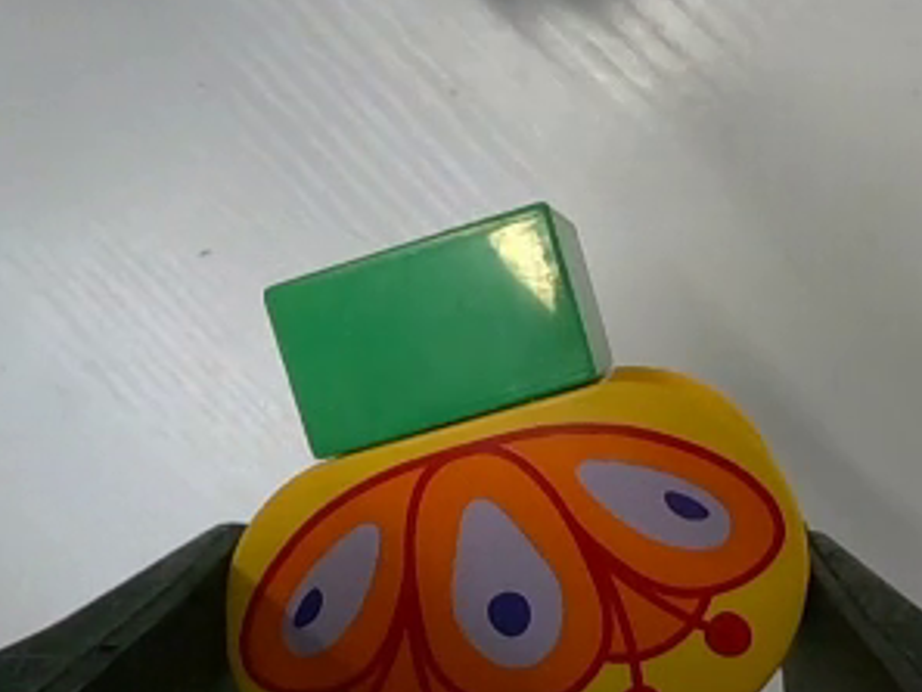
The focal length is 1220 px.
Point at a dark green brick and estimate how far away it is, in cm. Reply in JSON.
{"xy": [464, 324], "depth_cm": 12.4}
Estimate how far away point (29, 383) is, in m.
0.26
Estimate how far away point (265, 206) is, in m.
0.25
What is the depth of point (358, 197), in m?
0.24
